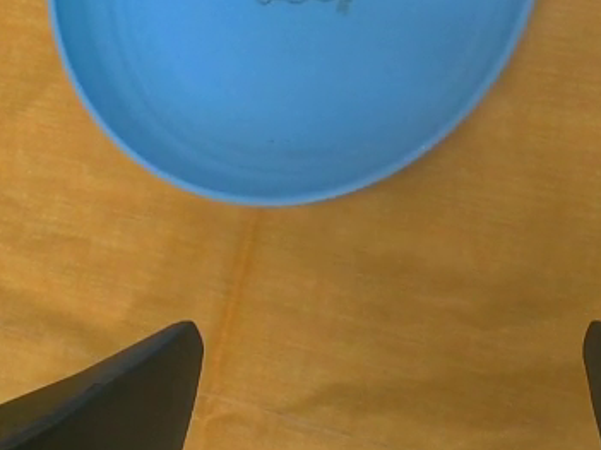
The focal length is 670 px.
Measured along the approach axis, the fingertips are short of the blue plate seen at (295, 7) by 169 mm.
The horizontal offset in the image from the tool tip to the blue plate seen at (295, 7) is 38 mm left.
